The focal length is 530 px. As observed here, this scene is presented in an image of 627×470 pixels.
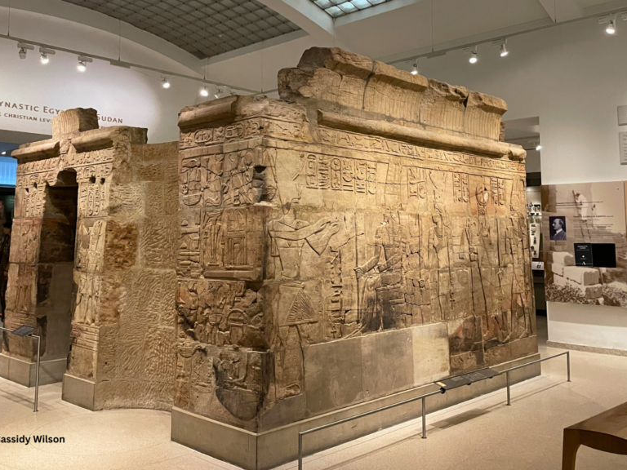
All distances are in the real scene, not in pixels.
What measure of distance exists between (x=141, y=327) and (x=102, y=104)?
588 cm

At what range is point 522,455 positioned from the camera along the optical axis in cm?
393

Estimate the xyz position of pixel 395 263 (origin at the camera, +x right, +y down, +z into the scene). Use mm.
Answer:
(731, 252, 4792)

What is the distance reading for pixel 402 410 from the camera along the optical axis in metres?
4.73

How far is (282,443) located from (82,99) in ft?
25.3

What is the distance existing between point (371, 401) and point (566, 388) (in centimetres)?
270

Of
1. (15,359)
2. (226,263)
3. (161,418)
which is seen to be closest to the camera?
(226,263)

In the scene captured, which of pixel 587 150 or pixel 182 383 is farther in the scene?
pixel 587 150

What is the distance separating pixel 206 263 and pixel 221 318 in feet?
1.43

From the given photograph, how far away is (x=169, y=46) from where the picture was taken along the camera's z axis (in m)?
11.2

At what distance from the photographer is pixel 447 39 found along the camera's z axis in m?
9.22

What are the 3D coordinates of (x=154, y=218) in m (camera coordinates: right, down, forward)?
(-1.57, -0.16, 5.22)

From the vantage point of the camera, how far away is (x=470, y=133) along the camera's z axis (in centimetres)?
591

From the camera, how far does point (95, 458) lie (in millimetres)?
3852

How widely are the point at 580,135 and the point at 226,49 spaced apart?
23.4 ft

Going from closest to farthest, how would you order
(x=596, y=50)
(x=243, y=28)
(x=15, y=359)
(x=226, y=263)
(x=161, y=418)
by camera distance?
1. (x=226, y=263)
2. (x=161, y=418)
3. (x=15, y=359)
4. (x=596, y=50)
5. (x=243, y=28)

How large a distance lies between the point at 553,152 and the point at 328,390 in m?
5.83

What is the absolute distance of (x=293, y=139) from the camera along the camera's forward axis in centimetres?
404

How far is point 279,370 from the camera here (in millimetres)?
3805

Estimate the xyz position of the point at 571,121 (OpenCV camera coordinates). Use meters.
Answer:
(3.76, -1.65, 7.92)

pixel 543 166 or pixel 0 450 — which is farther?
pixel 543 166

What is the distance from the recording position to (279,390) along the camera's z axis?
3.79m
